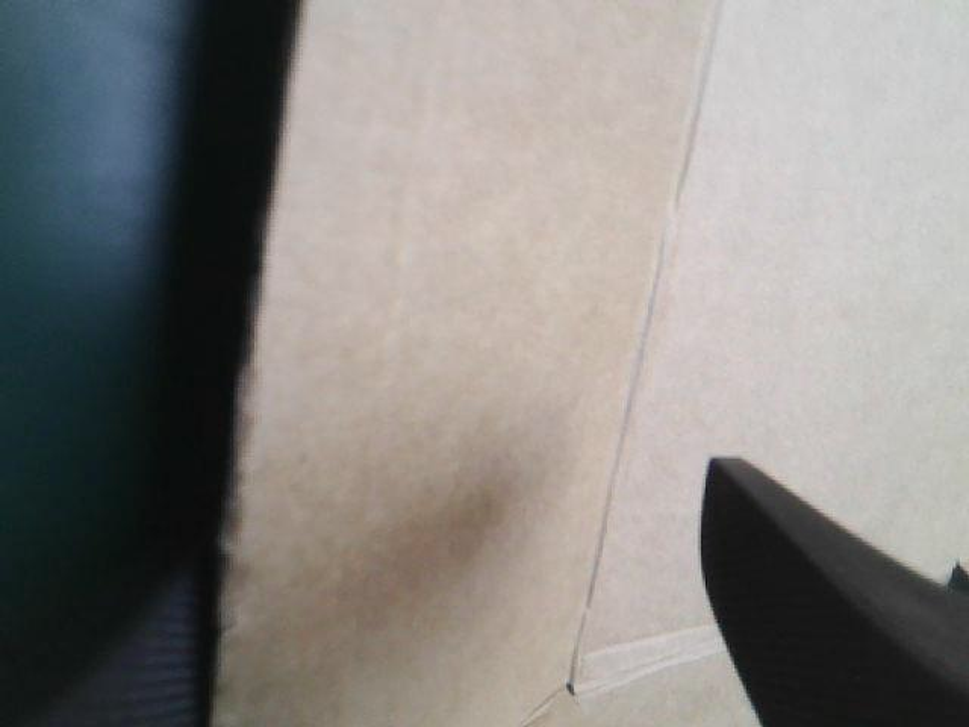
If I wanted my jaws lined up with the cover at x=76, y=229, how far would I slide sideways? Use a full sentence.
With respect to the gripper tips, the lateral displacement of the cover at x=76, y=229 is 0.053 metres left.

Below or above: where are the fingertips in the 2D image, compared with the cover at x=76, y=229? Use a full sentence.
In the 2D image, the fingertips are below the cover at x=76, y=229.

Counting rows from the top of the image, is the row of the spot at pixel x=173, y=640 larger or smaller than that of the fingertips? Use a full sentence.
The row number is larger for the spot at pixel x=173, y=640.

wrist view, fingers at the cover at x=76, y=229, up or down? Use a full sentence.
In the camera picture, the jaws need to travel toward the cover at x=76, y=229 by going up.

